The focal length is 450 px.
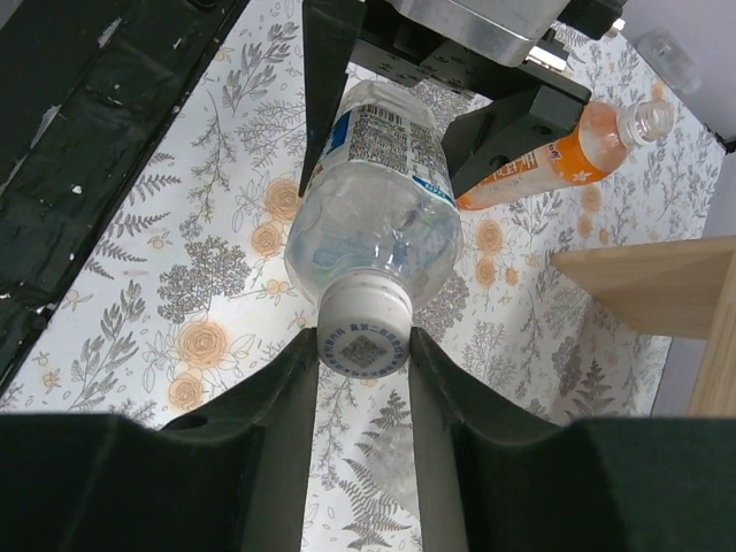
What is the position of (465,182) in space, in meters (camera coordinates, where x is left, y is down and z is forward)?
(-0.048, -0.049, 0.226)

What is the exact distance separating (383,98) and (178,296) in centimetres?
24.5

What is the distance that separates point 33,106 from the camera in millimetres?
333

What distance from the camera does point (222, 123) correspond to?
393mm

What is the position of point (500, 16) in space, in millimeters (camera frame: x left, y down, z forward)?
(-33, -67, 113)

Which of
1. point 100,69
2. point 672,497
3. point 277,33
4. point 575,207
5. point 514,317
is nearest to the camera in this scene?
point 672,497

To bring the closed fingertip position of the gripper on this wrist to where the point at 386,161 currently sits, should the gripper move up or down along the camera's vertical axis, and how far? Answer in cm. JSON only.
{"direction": "up", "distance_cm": 6.6}

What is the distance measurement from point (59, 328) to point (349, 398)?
250 millimetres

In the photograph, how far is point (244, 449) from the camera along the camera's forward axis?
6.1 cm

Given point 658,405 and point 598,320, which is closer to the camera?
point 598,320

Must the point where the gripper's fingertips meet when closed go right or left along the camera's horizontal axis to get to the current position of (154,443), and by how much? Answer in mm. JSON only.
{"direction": "left", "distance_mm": 18}

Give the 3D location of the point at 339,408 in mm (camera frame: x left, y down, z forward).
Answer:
(28, 123, 435)

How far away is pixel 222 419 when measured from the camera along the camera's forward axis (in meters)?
0.076

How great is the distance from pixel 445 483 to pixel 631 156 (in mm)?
692

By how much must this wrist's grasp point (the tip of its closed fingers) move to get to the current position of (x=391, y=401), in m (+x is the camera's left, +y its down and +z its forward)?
(-0.025, 0.104, 0.310)

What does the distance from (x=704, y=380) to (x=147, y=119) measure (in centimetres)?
49.0

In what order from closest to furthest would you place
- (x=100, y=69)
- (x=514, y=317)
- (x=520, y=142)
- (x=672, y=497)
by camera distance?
(x=672, y=497) → (x=520, y=142) → (x=100, y=69) → (x=514, y=317)

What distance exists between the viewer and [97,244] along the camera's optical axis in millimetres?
351

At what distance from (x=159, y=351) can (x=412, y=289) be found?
283 millimetres

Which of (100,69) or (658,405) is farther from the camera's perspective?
(658,405)

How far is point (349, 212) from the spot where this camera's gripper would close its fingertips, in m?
0.045

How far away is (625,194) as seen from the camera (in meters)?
0.623

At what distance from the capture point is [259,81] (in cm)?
40.8

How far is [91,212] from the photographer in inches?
13.89

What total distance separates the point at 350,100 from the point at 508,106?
0.271 ft

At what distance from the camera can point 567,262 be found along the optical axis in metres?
0.538

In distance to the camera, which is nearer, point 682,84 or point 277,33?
point 277,33
